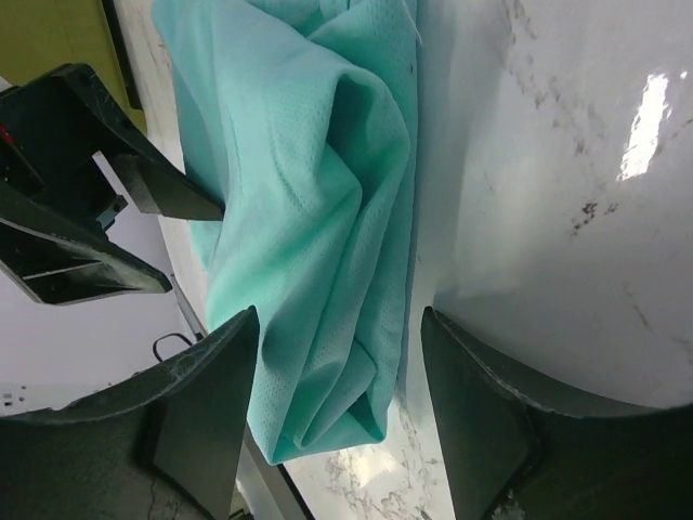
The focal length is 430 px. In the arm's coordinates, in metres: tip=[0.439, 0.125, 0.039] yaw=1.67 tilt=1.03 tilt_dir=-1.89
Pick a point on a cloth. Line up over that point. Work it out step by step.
Cloth: pixel (297, 89)
Spot straight below the gripper: (339, 320)
Gap right in the picture ≈ -0.003 m
Gap up in the picture ≈ 0.076 m
Picture right, in the arm's axes = (cos(yaw), sin(yaw)) = (cos(1.67), sin(1.67)) = (-0.099, 0.995)
Picture up, in the arm's axes = (-sin(yaw), cos(yaw)) = (-0.995, -0.099)
Move = gap right · picture right + gap up · picture up = -0.003 · (-0.099, 0.995) + 0.076 · (-0.995, -0.099) = (-0.075, -0.011) m
Target = tip + move = (0.439, 0.125) + (-0.075, -0.011) = (0.364, 0.114) m
Distance to move = √((-0.075)² + (-0.011)²) = 0.076 m
Lined up to begin with (within 0.02 m)? 0.076 ≥ 0.02, so no
